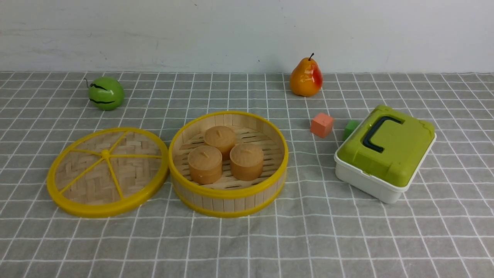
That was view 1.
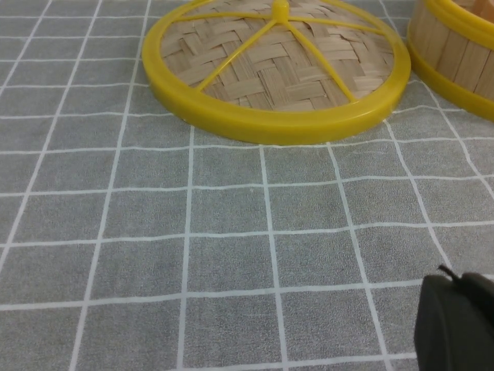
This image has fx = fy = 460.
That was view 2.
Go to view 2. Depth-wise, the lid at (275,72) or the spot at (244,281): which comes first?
spot at (244,281)
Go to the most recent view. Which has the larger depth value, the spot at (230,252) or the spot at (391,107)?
spot at (391,107)
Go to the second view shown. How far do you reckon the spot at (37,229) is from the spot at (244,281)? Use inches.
4.6
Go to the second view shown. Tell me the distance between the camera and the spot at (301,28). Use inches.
14.3
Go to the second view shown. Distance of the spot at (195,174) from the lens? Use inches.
11.6
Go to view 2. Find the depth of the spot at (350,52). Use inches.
14.0
